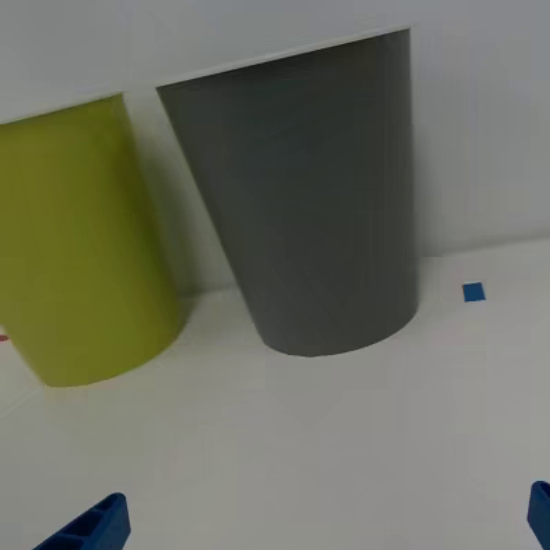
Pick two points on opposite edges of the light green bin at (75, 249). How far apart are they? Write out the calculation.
Real span ~ 23.1 cm
Opposite edges: (41, 115), (108, 379)
Span in the image = sqrt((108 - 41)**2 + (379 - 115)**2) = 272 px
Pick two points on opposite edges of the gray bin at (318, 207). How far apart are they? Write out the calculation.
Real span ~ 22.9 cm
Opposite edges: (282, 57), (352, 350)
Span in the image = sqrt((352 - 282)**2 + (350 - 57)**2) = 301 px
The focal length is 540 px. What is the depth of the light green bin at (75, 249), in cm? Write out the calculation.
Depth = focal length * real span / span in the image = 540 * 23.1 / 272 = 45.9 cm
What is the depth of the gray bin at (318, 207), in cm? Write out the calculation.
Depth = focal length * real span / span in the image = 540 * 22.9 / 301 = 41.1 cm
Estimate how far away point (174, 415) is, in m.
0.43
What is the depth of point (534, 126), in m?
0.53
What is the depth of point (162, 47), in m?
0.51
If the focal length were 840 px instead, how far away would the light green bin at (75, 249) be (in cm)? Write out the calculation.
Depth = focal length * real span / span in the image = 840 * 23.1 / 272 = 71.3 cm
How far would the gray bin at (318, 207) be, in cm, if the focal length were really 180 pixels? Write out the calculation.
Depth = focal length * real span / span in the image = 180 * 22.9 / 301 = 13.7 cm
